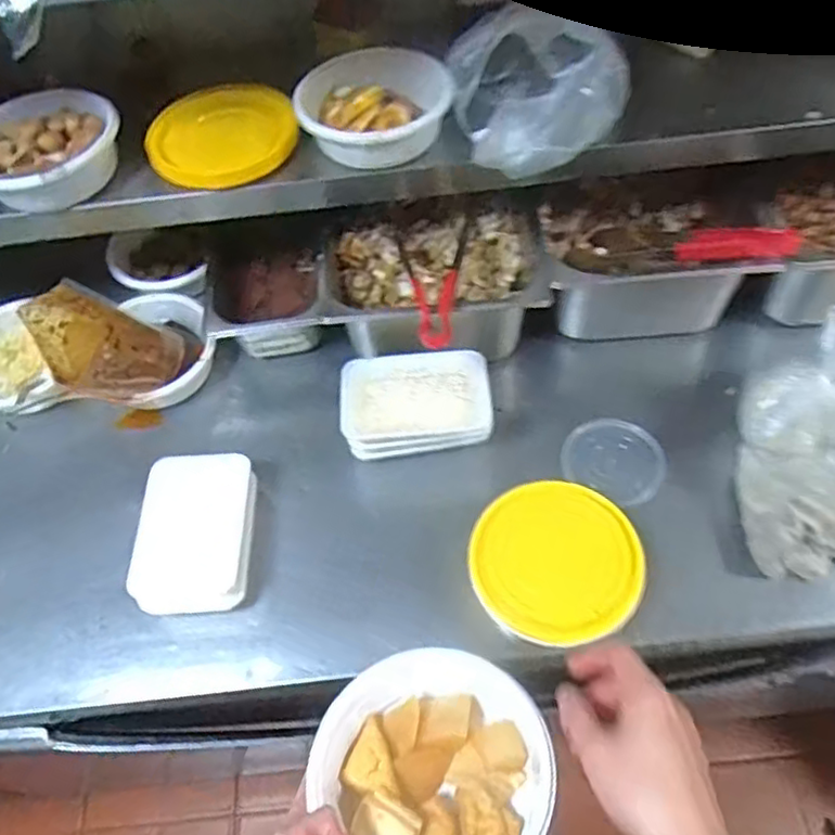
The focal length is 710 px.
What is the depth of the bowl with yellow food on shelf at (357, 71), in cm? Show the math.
Edge pixels: (291, 100), (453, 100)
Real span: about 18.8 cm
Apparent span = 453 - 291 = 162 px
Distance from the camera = focal length * real span / apparent span = 710 * 18.8 / 162 = 82.4 cm
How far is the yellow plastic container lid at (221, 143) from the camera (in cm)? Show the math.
Edge pixels: (145, 153), (297, 119)
Real span: about 18.5 cm
Apparent span = sqrt((297 - 145)^2 + (153 - 119)^2) = 156 px
Distance from the camera = focal length * real span / apparent span = 710 * 18.5 / 156 = 84.2 cm
